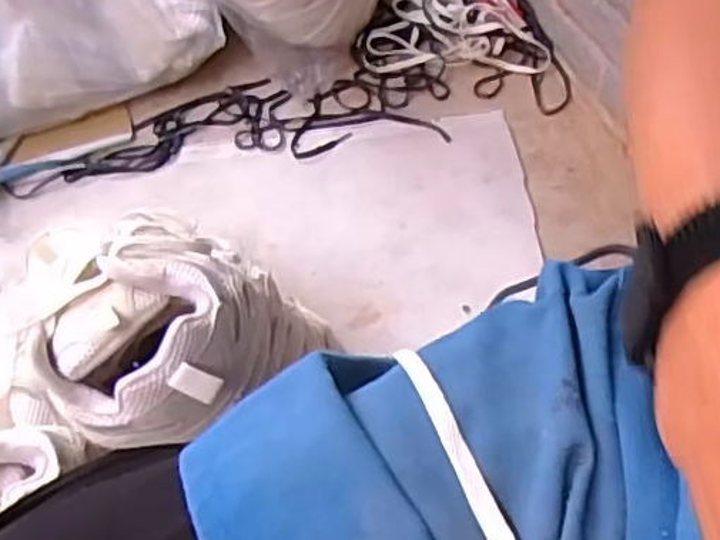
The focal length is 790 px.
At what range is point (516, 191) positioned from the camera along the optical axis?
2.860ft

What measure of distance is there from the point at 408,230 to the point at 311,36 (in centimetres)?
26.9

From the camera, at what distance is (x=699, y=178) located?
0.197m

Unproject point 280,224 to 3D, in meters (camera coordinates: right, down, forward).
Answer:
(-0.088, -0.054, 0.905)

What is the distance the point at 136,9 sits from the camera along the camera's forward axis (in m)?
0.974

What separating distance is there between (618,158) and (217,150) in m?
0.475

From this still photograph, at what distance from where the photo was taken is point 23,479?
0.528 meters

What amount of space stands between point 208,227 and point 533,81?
17.36 inches

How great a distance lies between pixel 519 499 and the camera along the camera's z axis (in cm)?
29.5

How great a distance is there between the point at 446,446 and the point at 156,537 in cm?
10.4

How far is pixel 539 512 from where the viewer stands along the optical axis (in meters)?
0.290

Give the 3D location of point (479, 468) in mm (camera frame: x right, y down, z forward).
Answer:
(45, 71, 298)

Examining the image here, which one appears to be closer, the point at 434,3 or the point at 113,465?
the point at 113,465

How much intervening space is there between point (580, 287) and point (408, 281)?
1.666 feet

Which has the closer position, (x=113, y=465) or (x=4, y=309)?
(x=113, y=465)

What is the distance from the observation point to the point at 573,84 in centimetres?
95.6

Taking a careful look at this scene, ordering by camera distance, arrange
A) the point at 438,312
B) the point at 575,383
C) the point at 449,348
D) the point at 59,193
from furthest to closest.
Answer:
the point at 59,193, the point at 438,312, the point at 449,348, the point at 575,383

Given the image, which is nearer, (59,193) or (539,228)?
(539,228)

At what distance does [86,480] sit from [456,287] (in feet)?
1.777

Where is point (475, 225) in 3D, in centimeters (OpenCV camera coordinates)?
(12.7, -4.9, 85.9)

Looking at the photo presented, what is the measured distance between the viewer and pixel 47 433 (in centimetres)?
55.5

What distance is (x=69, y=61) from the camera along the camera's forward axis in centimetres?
95.6

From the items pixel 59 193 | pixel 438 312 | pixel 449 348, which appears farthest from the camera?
pixel 59 193
